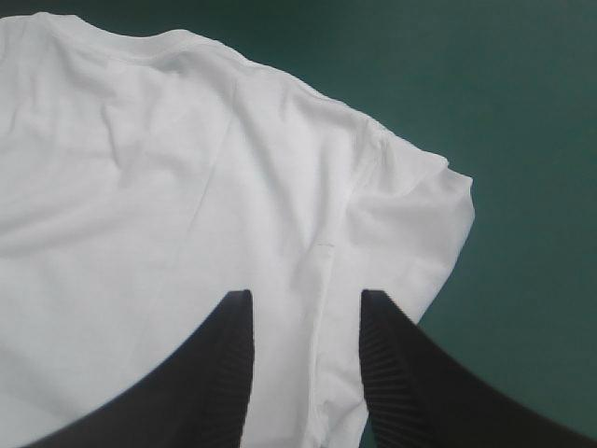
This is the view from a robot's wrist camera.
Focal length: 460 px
Along the viewing direction, how far away is the surface at (288, 137)? Answer in a sentence.
The camera is separated from the surface at (288, 137) by 346 mm.
Quick one: the surface at (178, 404) or the white fabric at (169, 205), which is farther out from the camera? Answer in a sentence.
Measured from the camera, the farther of the white fabric at (169, 205) and the surface at (178, 404) is the white fabric at (169, 205).
Determine whether the surface at (52, 80) or the surface at (238, 420) is closer to the camera. Answer in a sentence.
Of the surface at (52, 80) and the surface at (238, 420), the one in front from the camera's view is the surface at (238, 420).
Need depth of the surface at (62, 147) from the camera. Answer in a sentence.
The surface at (62, 147) has a depth from the camera of 381 mm.
In terms of distance from the camera, does the surface at (406, 319) exceed the surface at (253, 276)? Write 1 for yes and 0 for no.
0
Give the 3D distance separating the surface at (253, 276) and the white fabric at (169, 205). Answer in a sentence.
Measured point to point, the surface at (253, 276) and the white fabric at (169, 205) are 90 mm apart.
